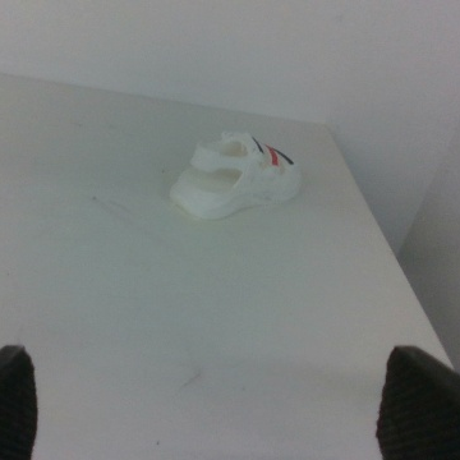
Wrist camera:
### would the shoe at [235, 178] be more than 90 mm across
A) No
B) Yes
A)

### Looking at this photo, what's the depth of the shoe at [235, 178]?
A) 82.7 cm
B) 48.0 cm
B)

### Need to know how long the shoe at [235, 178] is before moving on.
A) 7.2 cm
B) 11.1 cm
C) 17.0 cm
B)

